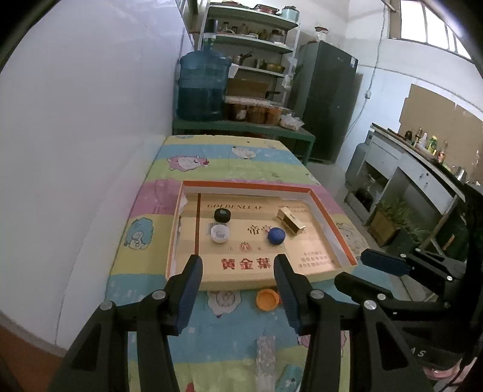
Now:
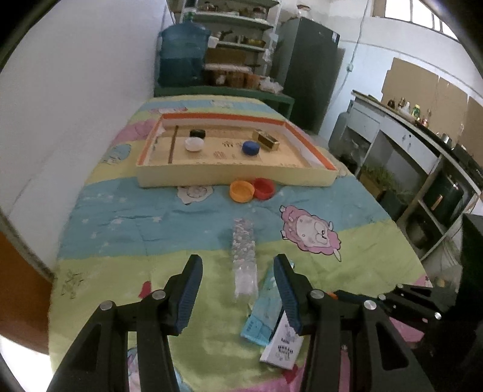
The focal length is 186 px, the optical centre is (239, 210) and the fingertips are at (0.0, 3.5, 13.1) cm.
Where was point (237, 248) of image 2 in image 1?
[261, 364]
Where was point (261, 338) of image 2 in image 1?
out of view
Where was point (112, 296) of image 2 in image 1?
out of view
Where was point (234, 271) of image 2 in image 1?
[258, 378]
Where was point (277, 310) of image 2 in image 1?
out of view
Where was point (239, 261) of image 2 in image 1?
[262, 374]
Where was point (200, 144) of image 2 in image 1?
[225, 233]
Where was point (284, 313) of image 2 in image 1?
out of view
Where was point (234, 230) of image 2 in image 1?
[260, 349]
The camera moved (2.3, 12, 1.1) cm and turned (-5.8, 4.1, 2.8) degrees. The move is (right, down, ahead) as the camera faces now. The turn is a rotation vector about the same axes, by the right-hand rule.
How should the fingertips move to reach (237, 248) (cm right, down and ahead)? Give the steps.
Same point in image 1: (261, 364)
Lens distortion: too large to triangulate
Depth ≈ 15.8 cm
Right of the camera = (x − centre x) × depth / focal length = (237 − 239) × 15.8 / 186 = -0.2 cm
Down from the camera = (y − centre y) × depth / focal length = (248 − 210) × 15.8 / 186 = 3.2 cm
From the fingertips = (right, down, depth) − fingertips = (-0.2, 3.2, 15.8) − (0.0, 3.5, 13.1) = (-0.2, -0.3, 2.7) cm
Between the fingers? no
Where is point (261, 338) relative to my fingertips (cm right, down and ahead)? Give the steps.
Same point in image 1: out of view, so can't triangulate
Depth ≈ 11.1 cm
Right of the camera ≈ 1.6 cm
Down from the camera ≈ 9.3 cm
From the fingertips = (right, down, depth) − fingertips = (1.6, 9.3, 11.1) − (0.0, 3.5, 13.1) = (1.6, 5.8, -2.0) cm
Between the fingers? no
